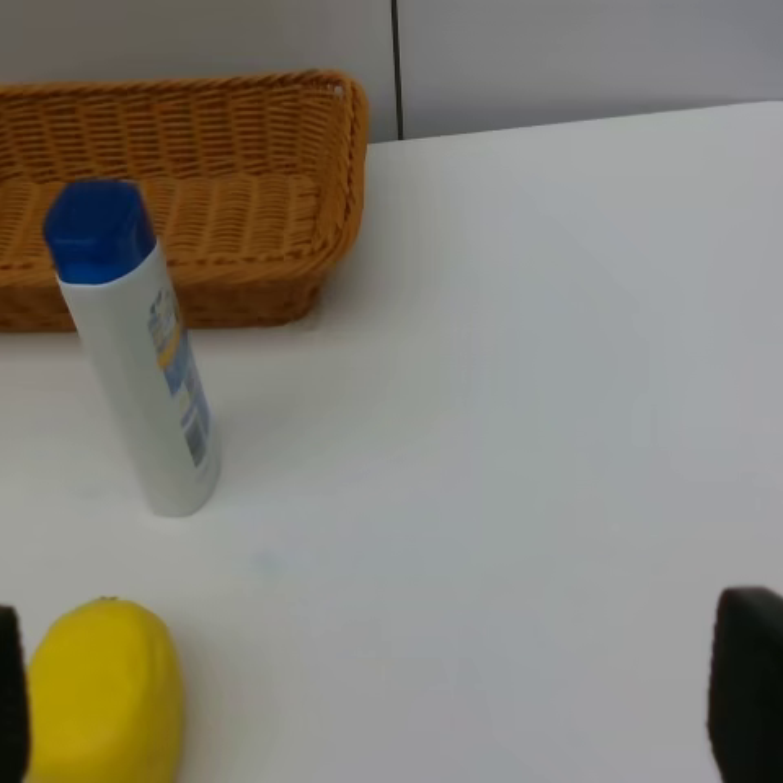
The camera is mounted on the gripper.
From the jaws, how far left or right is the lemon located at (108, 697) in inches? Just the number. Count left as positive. 3.3
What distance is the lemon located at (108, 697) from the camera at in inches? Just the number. 14.0
